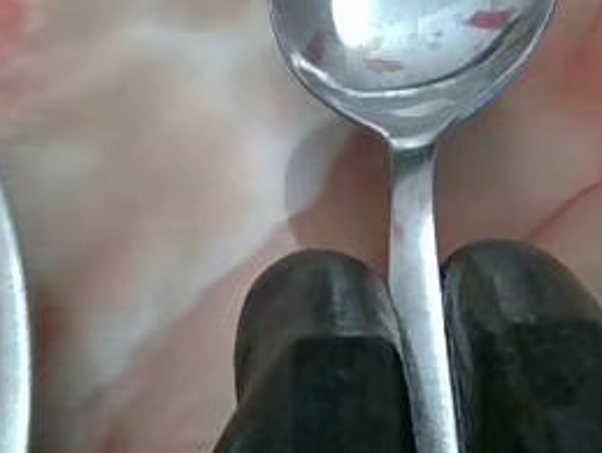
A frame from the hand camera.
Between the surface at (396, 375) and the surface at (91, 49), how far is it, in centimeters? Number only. 10.3
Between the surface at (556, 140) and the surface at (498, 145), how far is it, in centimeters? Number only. 0.9
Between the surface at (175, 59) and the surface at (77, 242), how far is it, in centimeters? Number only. 3.9
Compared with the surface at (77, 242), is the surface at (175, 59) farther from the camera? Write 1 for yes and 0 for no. 1
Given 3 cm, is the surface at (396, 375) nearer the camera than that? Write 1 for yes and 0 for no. 0
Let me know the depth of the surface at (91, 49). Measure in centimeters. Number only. 15.9
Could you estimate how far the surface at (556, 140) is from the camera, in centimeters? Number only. 13.8
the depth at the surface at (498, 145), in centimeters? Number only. 13.8
